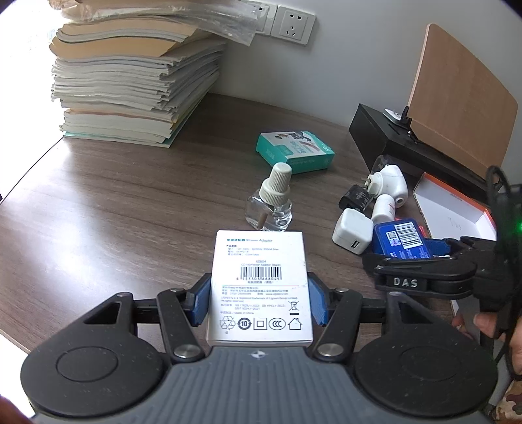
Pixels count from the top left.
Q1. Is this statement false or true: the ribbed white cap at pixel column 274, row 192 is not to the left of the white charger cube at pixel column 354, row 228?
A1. False

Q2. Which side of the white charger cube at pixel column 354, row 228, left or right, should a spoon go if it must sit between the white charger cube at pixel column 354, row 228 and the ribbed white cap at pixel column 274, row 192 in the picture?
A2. Left

